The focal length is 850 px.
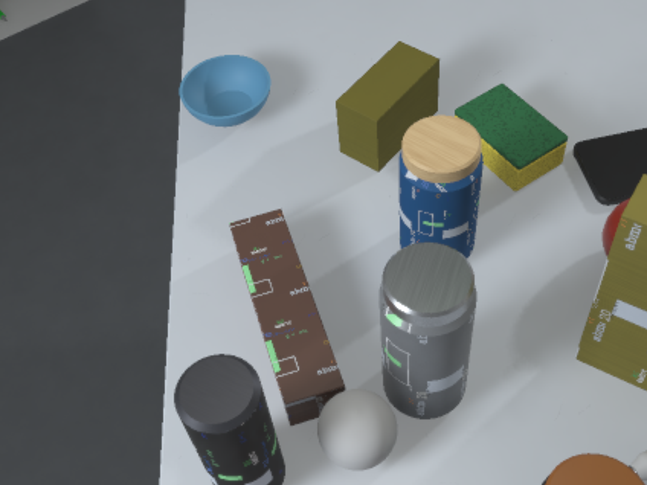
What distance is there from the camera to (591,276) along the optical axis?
69.3cm

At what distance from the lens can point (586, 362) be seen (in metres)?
0.643

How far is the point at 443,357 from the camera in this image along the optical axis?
55.2 centimetres

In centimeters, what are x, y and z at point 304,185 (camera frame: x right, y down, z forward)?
(-1.7, -5.2, 77.7)

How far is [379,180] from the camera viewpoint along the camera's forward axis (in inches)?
30.44

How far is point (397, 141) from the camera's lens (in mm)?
779

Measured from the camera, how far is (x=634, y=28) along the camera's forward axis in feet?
2.849

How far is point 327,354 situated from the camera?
0.626 meters

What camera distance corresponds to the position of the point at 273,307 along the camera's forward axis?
65.5cm

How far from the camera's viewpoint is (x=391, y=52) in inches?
30.60
